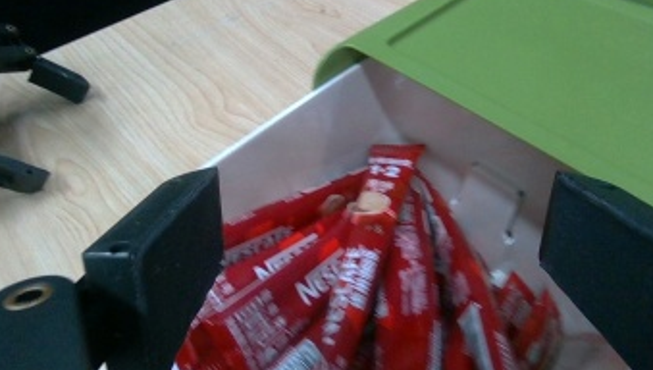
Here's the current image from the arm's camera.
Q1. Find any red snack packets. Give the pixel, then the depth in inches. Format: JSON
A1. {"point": [391, 291], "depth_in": 5.9}

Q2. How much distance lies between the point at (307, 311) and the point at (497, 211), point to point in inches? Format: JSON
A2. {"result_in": 4.1}

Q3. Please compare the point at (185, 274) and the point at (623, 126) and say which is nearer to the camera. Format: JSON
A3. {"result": "point at (185, 274)"}

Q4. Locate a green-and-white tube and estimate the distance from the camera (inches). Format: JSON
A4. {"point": null, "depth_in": null}

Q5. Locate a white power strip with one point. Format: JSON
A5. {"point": null}

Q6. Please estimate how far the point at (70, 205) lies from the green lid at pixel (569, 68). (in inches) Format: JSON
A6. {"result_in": 12.0}

